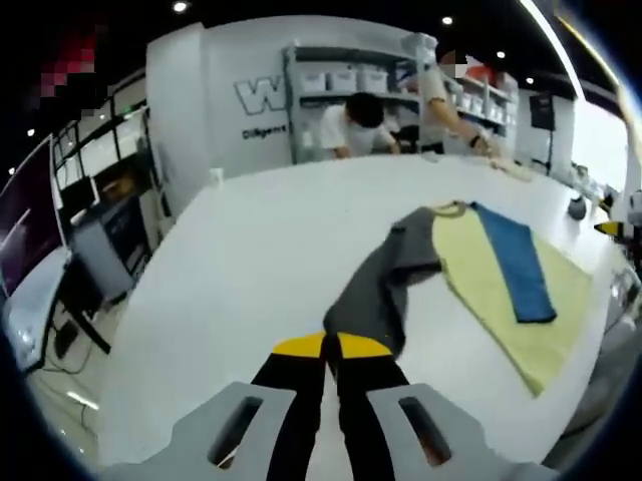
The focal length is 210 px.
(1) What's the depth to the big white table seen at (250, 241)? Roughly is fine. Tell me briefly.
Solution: The camera sees the big white table seen at (250, 241) at a depth of 41 cm.
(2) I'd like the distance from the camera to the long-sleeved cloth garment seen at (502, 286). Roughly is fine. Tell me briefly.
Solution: The distance between the lens and the long-sleeved cloth garment seen at (502, 286) is 24 cm.
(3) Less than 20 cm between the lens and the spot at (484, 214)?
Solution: no
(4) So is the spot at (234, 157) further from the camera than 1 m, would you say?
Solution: yes
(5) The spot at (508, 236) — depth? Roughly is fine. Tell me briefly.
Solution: The estimated depth of the spot at (508, 236) from the camera is 34 cm.
